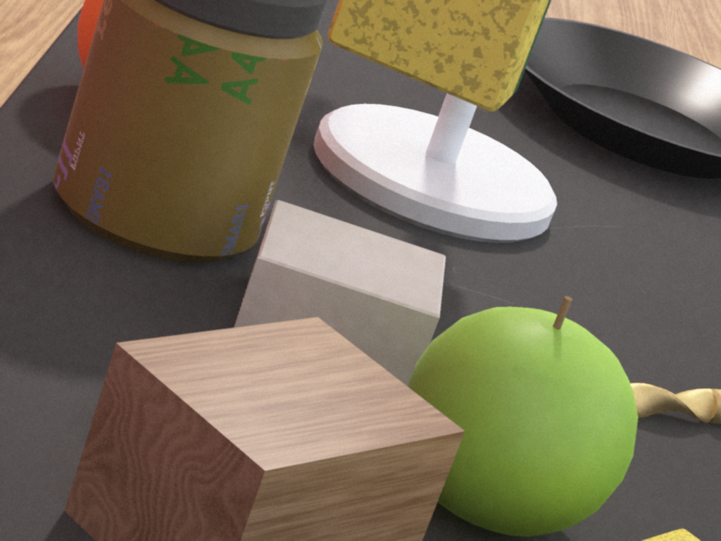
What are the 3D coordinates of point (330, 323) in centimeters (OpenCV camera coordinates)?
(-1.0, 1.8, 71.1)

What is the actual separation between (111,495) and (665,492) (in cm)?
22.3

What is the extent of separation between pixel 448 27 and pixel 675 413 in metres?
0.168

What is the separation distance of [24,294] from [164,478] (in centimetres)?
15.8

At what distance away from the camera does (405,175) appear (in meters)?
0.870

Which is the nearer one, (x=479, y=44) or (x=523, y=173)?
(x=479, y=44)

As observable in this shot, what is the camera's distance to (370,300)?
707 mm

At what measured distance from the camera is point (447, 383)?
0.629m

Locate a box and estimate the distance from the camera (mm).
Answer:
(347, 285), 706 mm

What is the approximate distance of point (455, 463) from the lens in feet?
2.053

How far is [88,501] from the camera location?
0.581 meters

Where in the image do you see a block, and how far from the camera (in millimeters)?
(259, 442), 544 millimeters

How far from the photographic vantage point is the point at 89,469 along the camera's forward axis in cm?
58.0

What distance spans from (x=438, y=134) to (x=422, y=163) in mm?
15

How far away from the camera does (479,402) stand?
2.038 ft

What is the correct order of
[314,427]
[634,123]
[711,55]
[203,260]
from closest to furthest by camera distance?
[314,427]
[203,260]
[634,123]
[711,55]

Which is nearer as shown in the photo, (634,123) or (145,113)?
(145,113)

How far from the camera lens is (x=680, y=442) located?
0.758 m

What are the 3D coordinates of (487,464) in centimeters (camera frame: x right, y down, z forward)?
(3.7, 5.6, 62.1)
